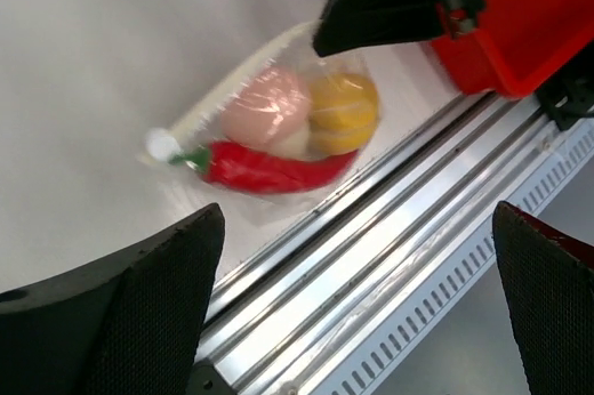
forward gap from the fingertips along the approach axis to the pinkish egg seen at (271, 107):
0.116 m
end effector lateral offset to the yellow ball seen at (344, 98):
0.010 m to the left
the pinkish egg seen at (271, 107) horizontal side vs hand:
Left
